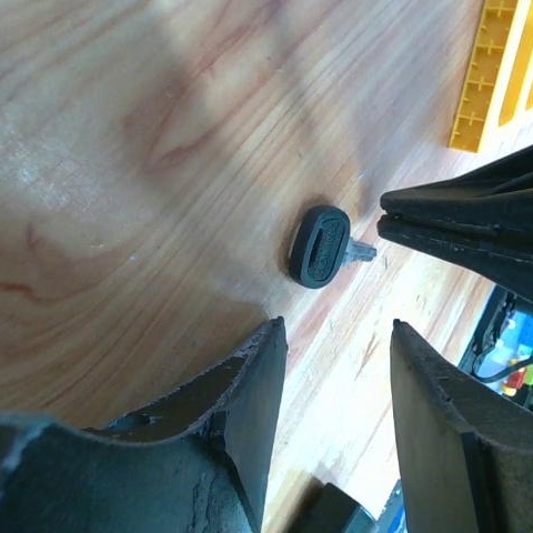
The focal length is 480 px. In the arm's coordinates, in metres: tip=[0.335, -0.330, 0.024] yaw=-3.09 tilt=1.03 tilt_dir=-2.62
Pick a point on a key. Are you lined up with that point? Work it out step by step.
Key: pixel (325, 249)
Where the gripper would land if lowered vertically: (292, 310)
Offset right in the image ≈ 0.012 m
Offset up in the image ≈ 0.019 m
Image right, in the arm's axes = (cos(yaw), sin(yaw)) = (cos(-3.09), sin(-3.09)) = (-0.999, -0.052)
Image up, in the arm's axes = (-sin(yaw), cos(yaw)) = (0.052, -0.999)
Move = offset right × image right + offset up × image up = 0.012 × (-0.999, -0.052) + 0.019 × (0.052, -0.999) = (-0.011, -0.020) m
Goal = tip + move = (0.335, -0.330) + (-0.011, -0.020) = (0.324, -0.350) m
Distance to move = √((-0.011)² + (-0.020)²) = 0.023 m
Lined up (within 0.02 m)? 0.023 ≥ 0.02, so no
